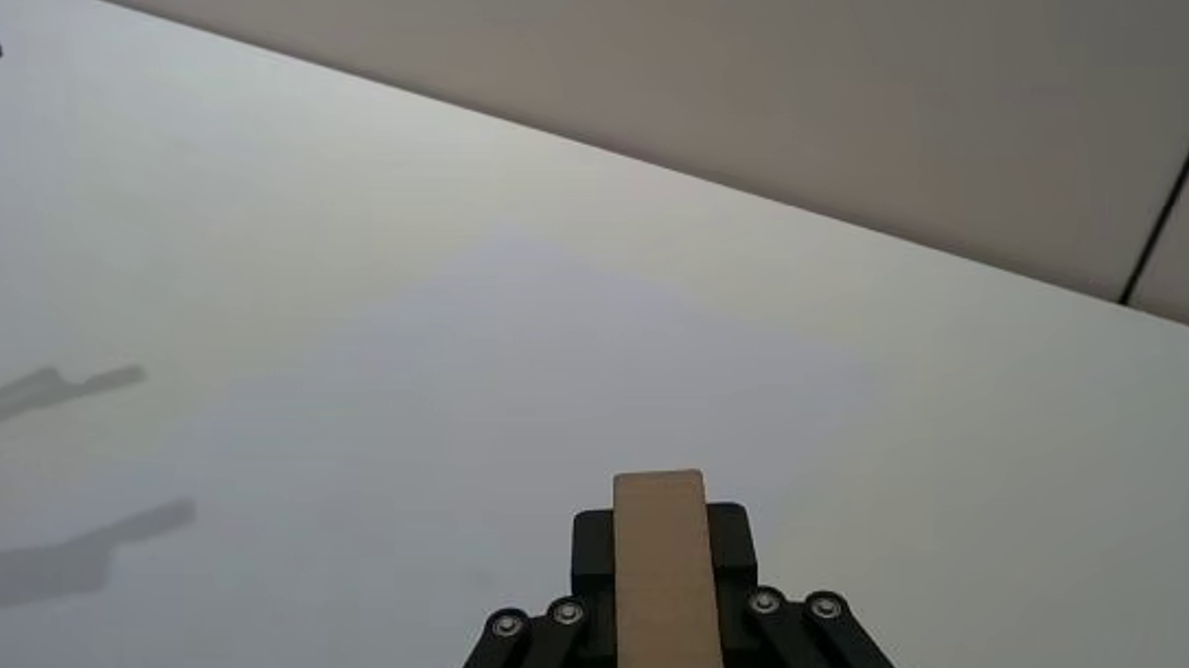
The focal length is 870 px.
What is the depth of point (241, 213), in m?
0.443
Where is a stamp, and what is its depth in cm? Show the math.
Location: (662, 585)
Edge pixels: (615, 594), (714, 589)
Apparent size = sqrt((714 - 615)^2 + (594 - 589)^2) = 99 px
Actual size ≈ 1.7 cm
Depth = focal length * actual size / apparent size = 870 * 1.7 / 99 = 14.9 cm
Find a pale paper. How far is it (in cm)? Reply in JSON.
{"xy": [533, 379], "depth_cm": 35.9}
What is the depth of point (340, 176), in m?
0.482
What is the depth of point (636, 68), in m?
0.503
